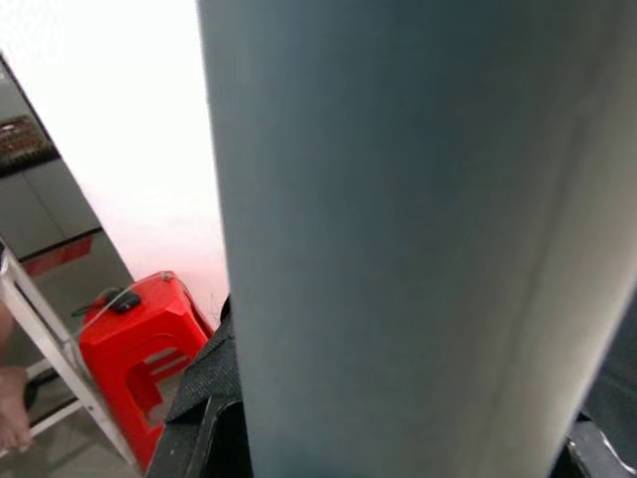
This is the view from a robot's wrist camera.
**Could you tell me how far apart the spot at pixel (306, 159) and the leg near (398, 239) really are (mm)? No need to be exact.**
14 millimeters

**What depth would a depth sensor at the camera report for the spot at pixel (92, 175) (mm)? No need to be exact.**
971 millimeters

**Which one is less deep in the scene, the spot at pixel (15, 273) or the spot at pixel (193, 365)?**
the spot at pixel (193, 365)

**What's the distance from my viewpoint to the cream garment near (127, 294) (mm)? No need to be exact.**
not in frame

